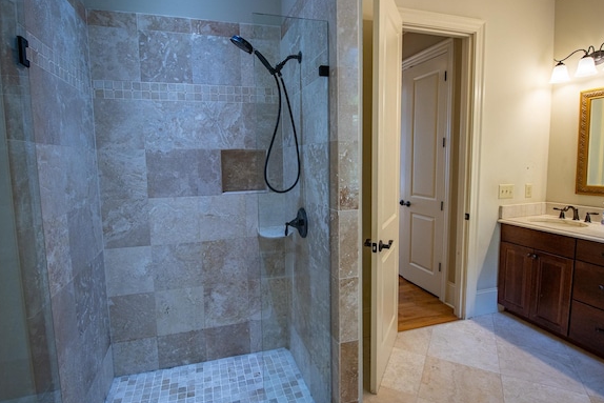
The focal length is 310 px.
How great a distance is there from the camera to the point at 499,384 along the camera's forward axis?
195 cm

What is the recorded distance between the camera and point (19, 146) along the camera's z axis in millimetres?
1146

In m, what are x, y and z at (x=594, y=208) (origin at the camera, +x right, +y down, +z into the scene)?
(2.35, 0.06, 2.58)

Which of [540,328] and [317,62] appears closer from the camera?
[317,62]

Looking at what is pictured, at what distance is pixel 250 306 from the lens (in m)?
2.29

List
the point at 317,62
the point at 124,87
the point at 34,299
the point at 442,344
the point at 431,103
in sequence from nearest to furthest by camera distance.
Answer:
the point at 34,299
the point at 317,62
the point at 124,87
the point at 442,344
the point at 431,103

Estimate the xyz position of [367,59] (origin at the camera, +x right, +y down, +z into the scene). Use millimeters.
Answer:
(416, -904, 2004)

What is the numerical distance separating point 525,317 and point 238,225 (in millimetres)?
2475

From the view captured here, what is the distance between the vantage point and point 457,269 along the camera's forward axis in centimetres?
281

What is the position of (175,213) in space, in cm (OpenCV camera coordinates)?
(-85, 8, 209)

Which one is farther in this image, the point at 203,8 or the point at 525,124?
the point at 525,124

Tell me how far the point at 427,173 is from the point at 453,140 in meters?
0.49

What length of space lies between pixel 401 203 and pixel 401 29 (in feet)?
6.50

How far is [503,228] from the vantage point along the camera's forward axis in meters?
2.78

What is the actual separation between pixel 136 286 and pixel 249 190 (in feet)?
3.22

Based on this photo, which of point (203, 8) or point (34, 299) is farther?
point (203, 8)

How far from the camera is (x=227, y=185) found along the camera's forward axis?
2222 mm

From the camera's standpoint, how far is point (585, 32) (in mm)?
2564

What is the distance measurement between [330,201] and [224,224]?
99 cm

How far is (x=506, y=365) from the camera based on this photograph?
214cm

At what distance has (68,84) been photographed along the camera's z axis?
1.55m

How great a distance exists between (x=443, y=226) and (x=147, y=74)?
278cm

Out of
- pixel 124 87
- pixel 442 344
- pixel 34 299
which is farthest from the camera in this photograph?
pixel 442 344
